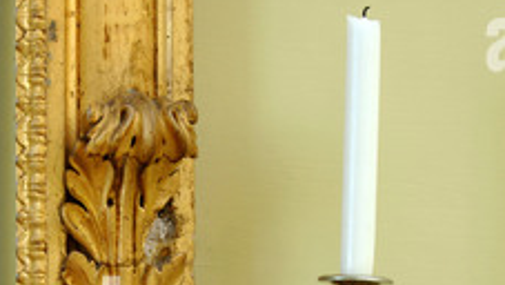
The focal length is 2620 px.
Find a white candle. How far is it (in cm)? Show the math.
Position in the image: (361, 145)
Edges: (357, 272), (363, 16)
Size in pixels = √((363 − 357)² + (272 − 16)²) = 256 px
Real size ≈ 17.2 cm
Distance from the camera = focal length × real size ÷ size in pixels = 2620 × 17.2 ÷ 256 = 176.0 cm
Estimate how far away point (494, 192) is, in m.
1.938
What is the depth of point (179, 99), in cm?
177.5
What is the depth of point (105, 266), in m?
1.759
